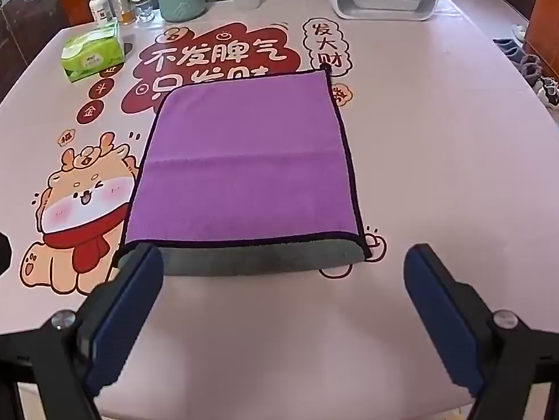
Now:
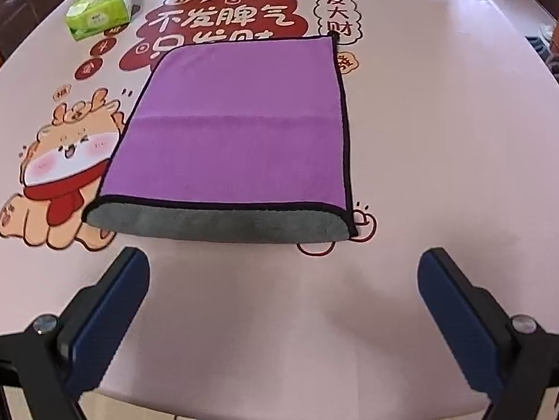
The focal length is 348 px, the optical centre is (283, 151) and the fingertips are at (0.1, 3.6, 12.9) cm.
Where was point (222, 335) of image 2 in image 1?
[260, 357]
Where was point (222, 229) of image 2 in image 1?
[250, 264]
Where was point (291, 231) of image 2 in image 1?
[313, 259]
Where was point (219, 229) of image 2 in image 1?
[247, 264]
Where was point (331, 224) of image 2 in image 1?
[348, 249]
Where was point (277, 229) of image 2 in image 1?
[300, 259]
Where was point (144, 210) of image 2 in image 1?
[173, 251]
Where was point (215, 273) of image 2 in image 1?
[246, 302]
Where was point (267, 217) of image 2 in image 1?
[290, 249]
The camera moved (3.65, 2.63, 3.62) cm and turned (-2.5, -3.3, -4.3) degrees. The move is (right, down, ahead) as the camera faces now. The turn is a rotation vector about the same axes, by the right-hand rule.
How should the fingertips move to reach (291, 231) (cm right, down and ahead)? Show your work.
Match in image 1: (313, 259)
Lens distortion: small
Without the rotation = (313, 259) rotated by (2.5, 3.3, 4.3) degrees = (325, 246)
Parallax in x = 325 - 291 = 34 px
Pixels from centre = 325 - 283 = 42 px
Depth = (focal length * move right - pixels from centre * move ahead) / parallax = (348 * 3.65 - 42 * 3.62) / 34 = (1270.2 - 152.04) / 34 = 1118.16 / 34 = 32.9 cm
Right of the camera = (x - centre x) * depth / focal length = (291 - 283) * 32.9 / 348 = 0.8 cm
Down from the camera = (y - centre y) * depth / focal length = (231 - 151) * 32.9 / 348 = 7.6 cm
From the fingertips = (right, down, depth) - fingertips = (0.8, 7.6, 32.9) - (0.1, 3.6, 12.9) = (0.7, 4.0, 20.0) cm
Between the fingers? no
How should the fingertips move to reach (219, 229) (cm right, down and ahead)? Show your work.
Match in image 1: (247, 264)
Lens distortion: small
Without the rotation = (247, 264) rotated by (2.5, 3.3, 4.3) degrees = (260, 245)
Parallax in x = 260 - 219 = 41 px
Pixels from centre = 260 - 283 = -23 px
Depth = (focal length * move right - pixels from centre * move ahead) / parallax = (348 * 3.65 - (-23) * 3.62) / 41 = (1270.2 - (-83.26)) / 41 = 1353.46 / 41 = 33.0 cm
Right of the camera ~ -6.3 cm
Down from the camera ~ 7.6 cm
From the fingertips = (right, down, depth) - fingertips = (-6.3, 7.6, 33.0) - (0.1, 3.6, 12.9) = (-6.4, 4.0, 20.1) cm
Between the fingers? no
